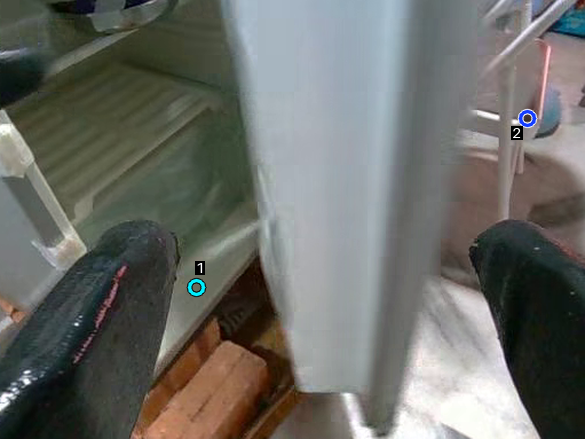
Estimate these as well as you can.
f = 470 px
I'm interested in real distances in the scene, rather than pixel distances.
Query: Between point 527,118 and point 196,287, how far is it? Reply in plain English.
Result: The vector from point 196,287 to point 527,118 has a length of 67.0 cm.
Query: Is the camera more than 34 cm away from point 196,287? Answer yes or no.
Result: yes
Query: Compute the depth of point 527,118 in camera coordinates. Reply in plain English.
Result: By my estimate, point 527,118 is 85.7 cm from the camera.
